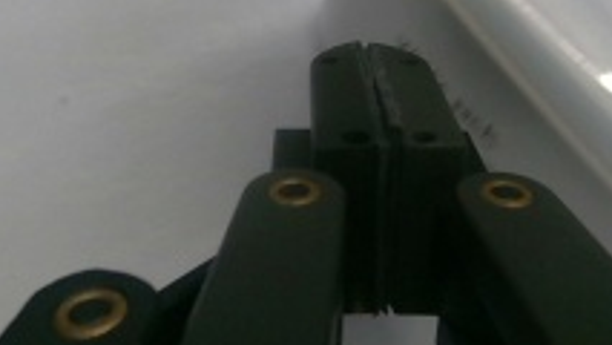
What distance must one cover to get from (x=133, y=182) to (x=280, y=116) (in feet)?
0.113

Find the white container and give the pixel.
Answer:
(550, 90)

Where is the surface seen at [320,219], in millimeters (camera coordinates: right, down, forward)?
(2, 5, 74)

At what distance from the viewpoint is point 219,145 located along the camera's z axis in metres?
0.134

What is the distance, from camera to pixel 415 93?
9.5cm

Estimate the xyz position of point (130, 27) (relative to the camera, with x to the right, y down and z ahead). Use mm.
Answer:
(-40, -34, 142)

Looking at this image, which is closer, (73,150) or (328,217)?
(328,217)

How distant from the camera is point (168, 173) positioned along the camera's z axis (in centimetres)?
12.9

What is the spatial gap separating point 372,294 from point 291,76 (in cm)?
6.9

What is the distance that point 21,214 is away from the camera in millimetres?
122

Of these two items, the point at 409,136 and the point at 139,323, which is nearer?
the point at 139,323

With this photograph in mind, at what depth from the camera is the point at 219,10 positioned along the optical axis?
0.147 metres

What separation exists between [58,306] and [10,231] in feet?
0.214

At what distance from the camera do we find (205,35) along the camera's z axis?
0.144 metres

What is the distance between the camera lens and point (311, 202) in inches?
3.01

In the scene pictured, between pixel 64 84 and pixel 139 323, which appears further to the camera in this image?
pixel 64 84

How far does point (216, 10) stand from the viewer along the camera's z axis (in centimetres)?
14.7
